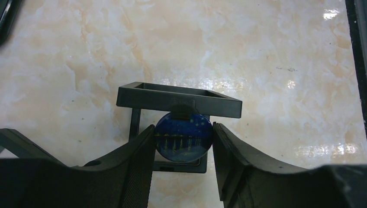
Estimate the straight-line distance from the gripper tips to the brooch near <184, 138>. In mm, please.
20 millimetres.

